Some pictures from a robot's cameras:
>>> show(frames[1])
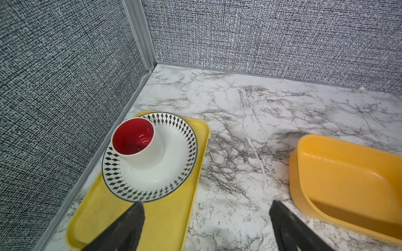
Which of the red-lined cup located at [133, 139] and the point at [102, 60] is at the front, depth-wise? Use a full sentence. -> Of the red-lined cup located at [133, 139] and the point at [102, 60], the shallower in depth is the red-lined cup located at [133, 139].
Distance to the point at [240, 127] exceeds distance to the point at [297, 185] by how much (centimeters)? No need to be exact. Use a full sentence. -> Seen from the camera, the point at [240, 127] lies further off than the point at [297, 185] by about 13 cm.
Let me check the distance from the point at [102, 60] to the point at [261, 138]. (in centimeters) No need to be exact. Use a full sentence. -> The direct distance between the point at [102, 60] and the point at [261, 138] works out to 47 cm.
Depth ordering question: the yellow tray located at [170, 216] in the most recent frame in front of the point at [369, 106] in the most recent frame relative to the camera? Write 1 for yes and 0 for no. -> 1
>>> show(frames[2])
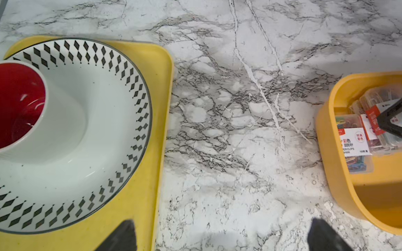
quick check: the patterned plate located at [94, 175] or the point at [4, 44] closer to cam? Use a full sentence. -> Comparing how far the patterned plate located at [94, 175] and the point at [4, 44] are from the camera, the nearer is the patterned plate located at [94, 175].
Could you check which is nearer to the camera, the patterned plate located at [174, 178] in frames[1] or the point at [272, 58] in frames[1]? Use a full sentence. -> From the camera's viewpoint, the closer of the patterned plate located at [174, 178] in frames[1] and the point at [272, 58] in frames[1] is the patterned plate located at [174, 178] in frames[1].
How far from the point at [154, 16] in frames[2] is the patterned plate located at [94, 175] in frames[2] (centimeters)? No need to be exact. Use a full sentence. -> The real-world distance between the patterned plate located at [94, 175] in frames[2] and the point at [154, 16] in frames[2] is approximately 22 cm.
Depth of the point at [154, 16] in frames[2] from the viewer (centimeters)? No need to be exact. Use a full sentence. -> Measured from the camera, the point at [154, 16] in frames[2] is 35 cm away.
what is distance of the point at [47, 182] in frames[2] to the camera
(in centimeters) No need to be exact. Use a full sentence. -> As far as I can tell, the point at [47, 182] in frames[2] is 28 cm from the camera.
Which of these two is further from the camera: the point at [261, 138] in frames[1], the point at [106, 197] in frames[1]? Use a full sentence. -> Between the point at [261, 138] in frames[1] and the point at [106, 197] in frames[1], the more distant from the lens is the point at [261, 138] in frames[1].
